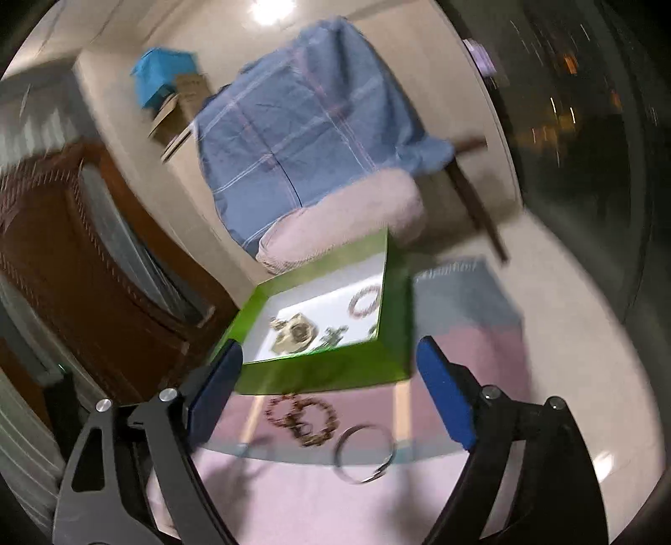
(1) What distance separates the surface at (413, 411) from the camera, in inches?
Solution: Looks like 8.0 inches.
(2) Distance of the surface at (434, 211) from the lens, in inches?
Solution: Approximately 43.0 inches.
(3) Is the surface at (304, 365) more than 5.6 inches from where the picture was taken? (yes/no)
Solution: Yes
(4) Compute the norm of the vector from the surface at (298, 226) to the surface at (304, 365). I need it in inches.
Solution: 17.2 inches
(5) dist the surface at (413, 411) to the surface at (290, 385), in inches?
Solution: About 6.0 inches apart.
(6) How far away from the viewer does the surface at (292, 94) sit, in inches?
Solution: Depth: 33.6 inches.
